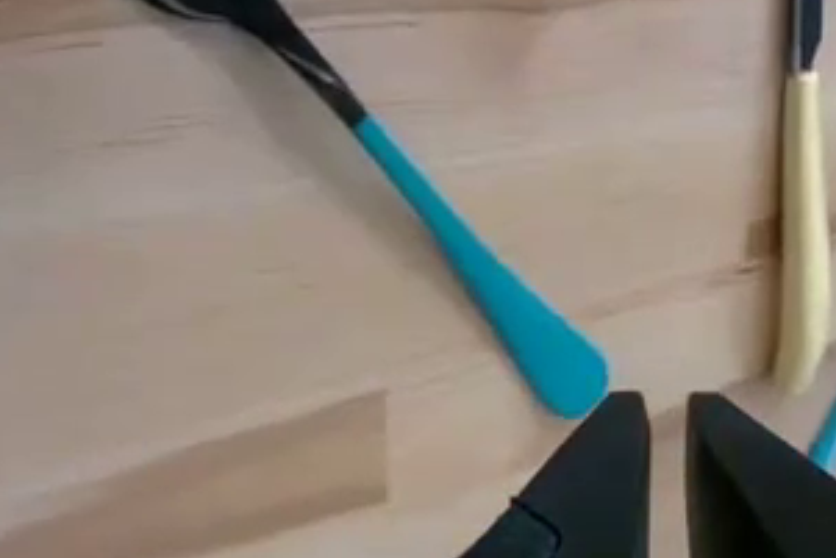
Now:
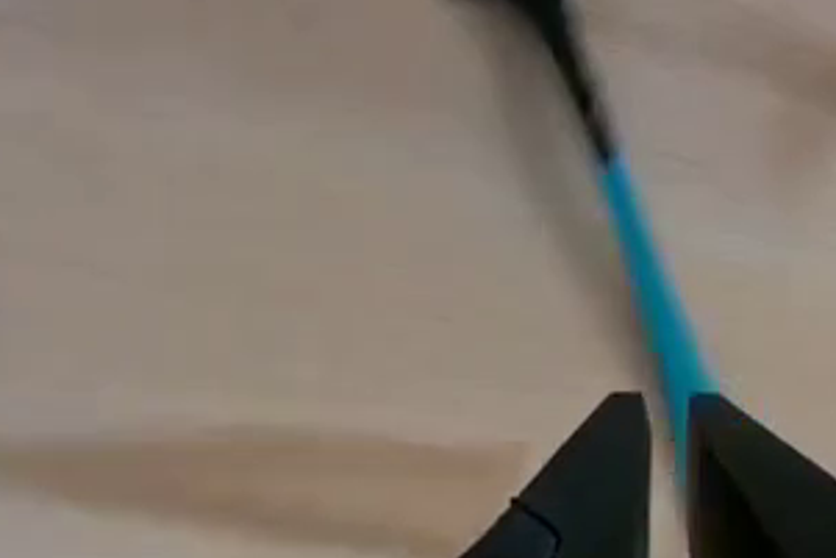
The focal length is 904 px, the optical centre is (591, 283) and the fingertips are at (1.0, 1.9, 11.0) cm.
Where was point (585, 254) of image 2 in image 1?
[371, 208]
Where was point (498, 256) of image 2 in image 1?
[301, 237]
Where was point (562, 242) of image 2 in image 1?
[346, 203]
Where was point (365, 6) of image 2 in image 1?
[106, 67]
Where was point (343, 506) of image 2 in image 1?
[248, 500]
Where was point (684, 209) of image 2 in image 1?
[434, 142]
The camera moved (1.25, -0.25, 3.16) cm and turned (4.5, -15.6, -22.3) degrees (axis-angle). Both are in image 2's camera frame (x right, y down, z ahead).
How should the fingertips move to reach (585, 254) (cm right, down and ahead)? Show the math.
Same point in image 1: (371, 208)
Lens distortion: small
Without the rotation = (371, 208) rotated by (-4.5, 15.6, 22.3) degrees = (646, 250)
Parallax in x = 646 - 585 = 61 px
Pixels from centre = 646 - 591 = 55 px
Depth = (focal length * move right - pixels from centre * move ahead) / parallax = (904 * 1.25 - 55 * 3.16) / 61 = (1130 - 173.8) / 61 = 956.2 / 61 = 15.7 cm
Right of the camera = (x - centre x) * depth / focal length = (585 - 591) * 15.7 / 904 = -0.1 cm
Down from the camera = (y - centre y) * depth / focal length = (254 - 283) * 15.7 / 904 = -0.5 cm
Offset = (right, down, depth) - fingertips = (-0.1, -0.5, 15.7) - (1.0, 1.9, 11.0) = (-1.1, -2.4, 4.7) cm
Would closing now pinch that exact spot? no
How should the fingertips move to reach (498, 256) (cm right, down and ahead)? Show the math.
Same point in image 1: (301, 237)
Lens distortion: small
Without the rotation = (301, 237) rotated by (-4.5, 15.6, 22.3) degrees = (575, 252)
Parallax in x = 575 - 498 = 77 px
Pixels from centre = 575 - 591 = -16 px
Depth = (focal length * move right - pixels from centre * move ahead) / parallax = (904 * 1.25 - (-16) * 3.16) / 77 = (1130 - (-50.56)) / 77 = 1180.56 / 77 = 15.3 cm
Right of the camera = (x - centre x) * depth / focal length = (498 - 591) * 15.3 / 904 = -1.6 cm
Down from the camera = (y - centre y) * depth / focal length = (256 - 283) * 15.3 / 904 = -0.5 cm
Offset = (right, down, depth) - fingertips = (-1.6, -0.5, 15.3) - (1.0, 1.9, 11.0) = (-2.6, -2.4, 4.3) cm
Would closing now pinch that exact spot? no
